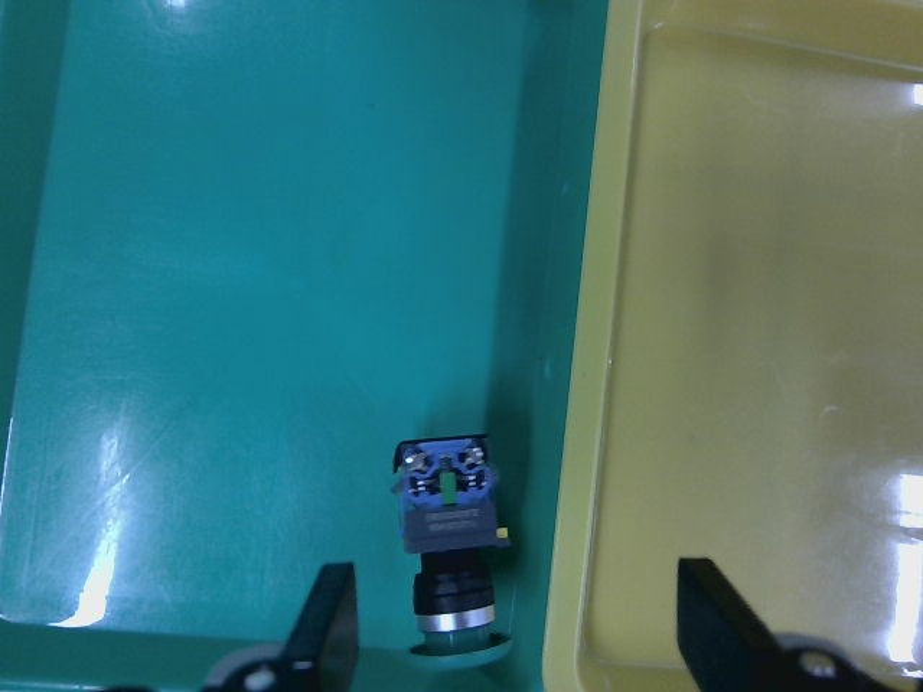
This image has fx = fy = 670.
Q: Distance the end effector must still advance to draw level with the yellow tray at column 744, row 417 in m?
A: Approx. 0.14 m
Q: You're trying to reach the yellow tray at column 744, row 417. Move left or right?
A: Right
